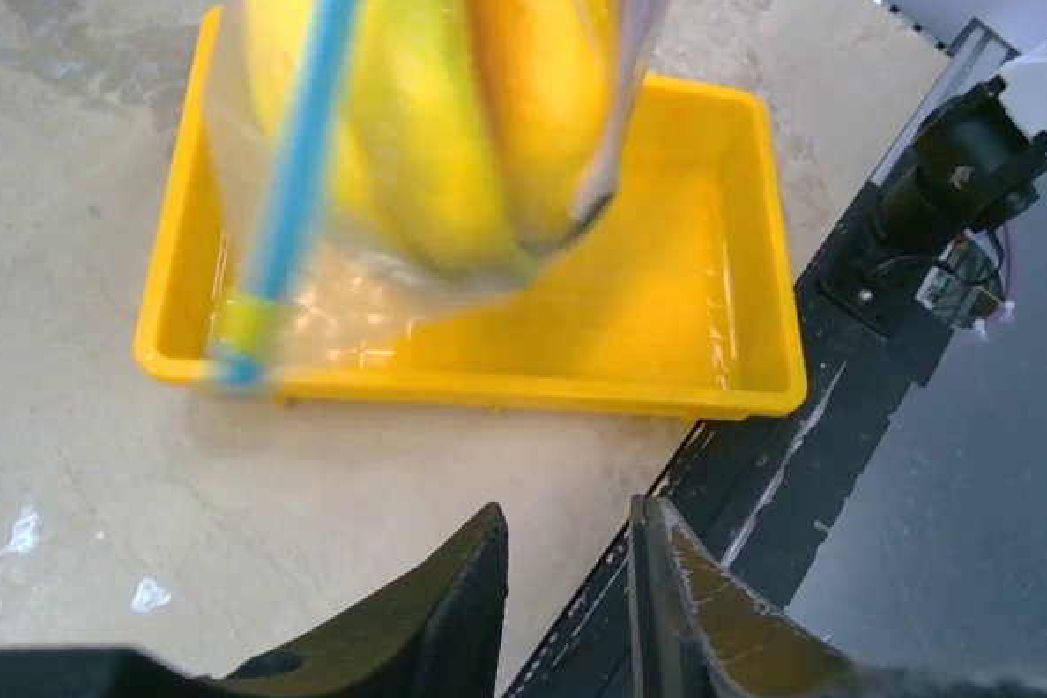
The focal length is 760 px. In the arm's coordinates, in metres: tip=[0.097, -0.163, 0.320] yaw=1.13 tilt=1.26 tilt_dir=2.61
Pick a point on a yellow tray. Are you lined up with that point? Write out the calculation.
Yellow tray: at (653, 330)
Where the gripper would land if it went straight down: (459, 636)
Gap right in the image: about 0.116 m
Gap up in the image: about 0.203 m
Image right, in the arm's axes = (cos(yaw), sin(yaw)) = (cos(1.13), sin(1.13)) = (0.427, 0.904)
Image up, in the arm's axes = (-sin(yaw), cos(yaw)) = (-0.904, 0.427)
Move = gap right * image right + gap up * image up = 0.116 * (0.427, 0.904) + 0.203 * (-0.904, 0.427) = (-0.134, 0.192) m
Target = tip + move = (0.097, -0.163) + (-0.134, 0.192) = (-0.037, 0.029) m
Length of the move = sqrt((-0.134)^2 + 0.192^2) = 0.234 m
Lined up (within 0.02 m)? 0.234 >= 0.02, so no
